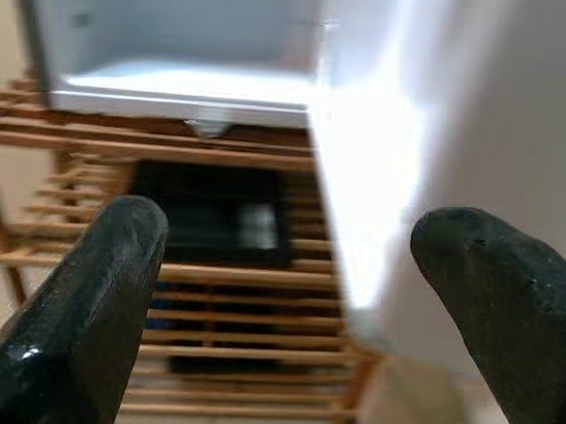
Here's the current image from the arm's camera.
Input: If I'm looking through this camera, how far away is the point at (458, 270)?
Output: 3.4 inches
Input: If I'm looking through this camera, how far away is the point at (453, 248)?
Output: 3.5 inches
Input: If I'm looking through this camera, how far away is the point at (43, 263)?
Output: 20.5 inches
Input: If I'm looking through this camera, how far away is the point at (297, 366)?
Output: 35.6 inches
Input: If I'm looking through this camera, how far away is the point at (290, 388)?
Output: 34.6 inches
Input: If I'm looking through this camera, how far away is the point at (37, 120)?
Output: 18.7 inches
